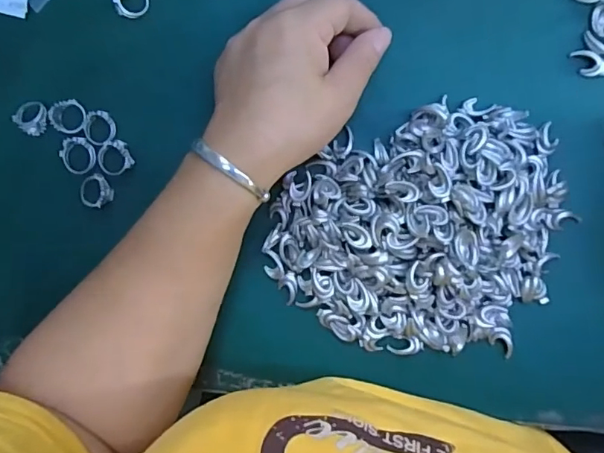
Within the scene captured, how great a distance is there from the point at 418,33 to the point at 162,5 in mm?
162

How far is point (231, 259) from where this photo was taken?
0.278 meters

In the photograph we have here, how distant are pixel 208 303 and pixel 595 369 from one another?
0.221 metres

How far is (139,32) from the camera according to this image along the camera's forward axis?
29.7cm

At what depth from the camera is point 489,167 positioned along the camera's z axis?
26.8 cm

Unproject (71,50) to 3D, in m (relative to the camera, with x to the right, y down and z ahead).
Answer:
(-0.152, -0.117, 0.299)

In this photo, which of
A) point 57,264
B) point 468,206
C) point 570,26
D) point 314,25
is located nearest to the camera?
point 314,25

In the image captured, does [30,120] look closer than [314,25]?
No

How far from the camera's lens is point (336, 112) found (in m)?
0.252

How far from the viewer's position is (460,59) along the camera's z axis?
305 millimetres

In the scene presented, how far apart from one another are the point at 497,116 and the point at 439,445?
17.6cm

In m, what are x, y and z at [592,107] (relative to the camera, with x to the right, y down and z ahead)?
(0.162, -0.068, 0.290)

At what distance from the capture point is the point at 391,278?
283 mm

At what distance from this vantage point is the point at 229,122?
24.3 centimetres

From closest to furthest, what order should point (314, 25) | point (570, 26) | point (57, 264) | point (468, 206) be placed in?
point (314, 25) < point (468, 206) < point (570, 26) < point (57, 264)

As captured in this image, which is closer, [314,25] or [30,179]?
[314,25]

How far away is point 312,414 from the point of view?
0.715 feet

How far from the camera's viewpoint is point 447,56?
1.004 feet

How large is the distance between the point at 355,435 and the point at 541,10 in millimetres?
257

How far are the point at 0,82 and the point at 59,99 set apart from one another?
0.158 feet

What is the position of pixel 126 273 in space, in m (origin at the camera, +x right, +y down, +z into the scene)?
(-0.090, 0.023, 0.240)

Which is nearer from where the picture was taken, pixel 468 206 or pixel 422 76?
pixel 468 206

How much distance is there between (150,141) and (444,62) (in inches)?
7.55
